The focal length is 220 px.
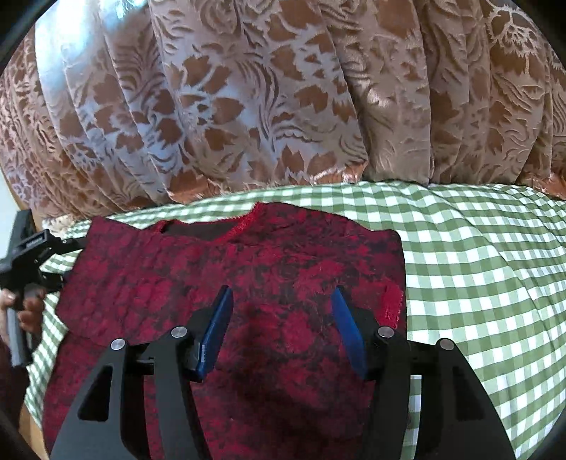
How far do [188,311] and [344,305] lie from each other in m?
0.125

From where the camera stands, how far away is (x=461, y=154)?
0.238 metres

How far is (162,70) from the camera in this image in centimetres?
23.3

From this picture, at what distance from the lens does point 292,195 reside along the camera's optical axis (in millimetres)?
309

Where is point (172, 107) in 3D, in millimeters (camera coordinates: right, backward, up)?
(-188, -289, 220)

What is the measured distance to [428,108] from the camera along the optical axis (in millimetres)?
166

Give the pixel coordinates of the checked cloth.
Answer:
(477, 283)

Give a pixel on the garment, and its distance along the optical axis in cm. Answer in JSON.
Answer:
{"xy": [212, 269], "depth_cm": 18.1}

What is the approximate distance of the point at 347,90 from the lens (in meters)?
0.215

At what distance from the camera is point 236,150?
1.067 feet

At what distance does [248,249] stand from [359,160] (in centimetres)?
23.2

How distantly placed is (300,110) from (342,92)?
0.072 meters

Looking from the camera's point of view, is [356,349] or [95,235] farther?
[95,235]

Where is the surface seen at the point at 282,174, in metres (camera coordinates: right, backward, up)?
(-0.001, -0.359, 0.104)

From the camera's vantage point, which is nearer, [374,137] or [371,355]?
[371,355]

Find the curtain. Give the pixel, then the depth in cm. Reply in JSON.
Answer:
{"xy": [283, 98], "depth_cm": 26.7}

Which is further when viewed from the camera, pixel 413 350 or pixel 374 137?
pixel 374 137

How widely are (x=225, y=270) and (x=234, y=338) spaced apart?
59 millimetres

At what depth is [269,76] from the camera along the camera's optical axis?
0.244 metres

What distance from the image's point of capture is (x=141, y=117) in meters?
0.254
